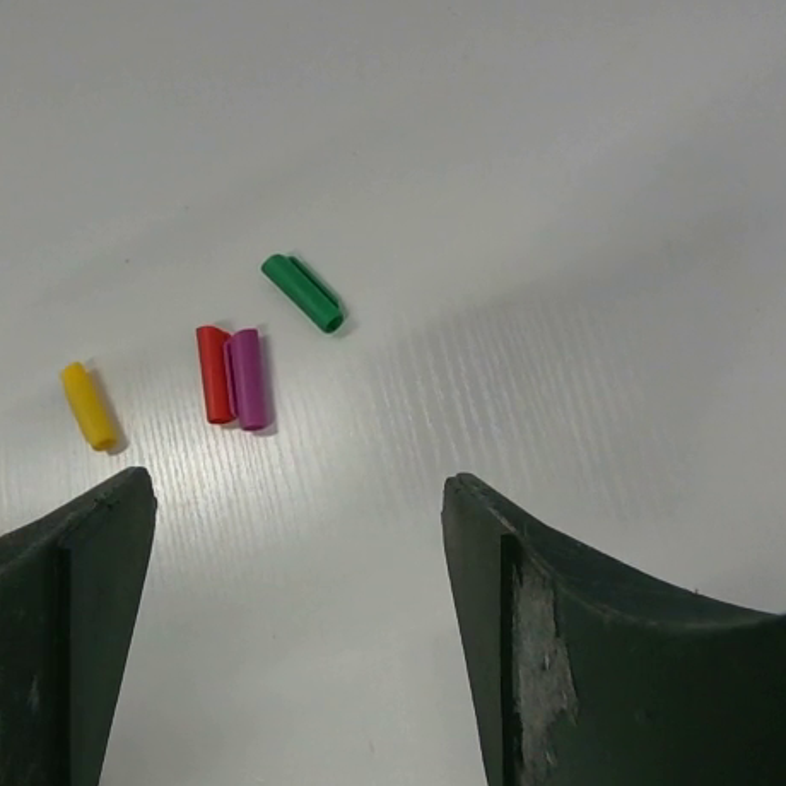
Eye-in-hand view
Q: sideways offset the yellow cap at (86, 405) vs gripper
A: left: 10.1 cm
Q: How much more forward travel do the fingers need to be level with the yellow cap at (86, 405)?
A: 10.4 cm
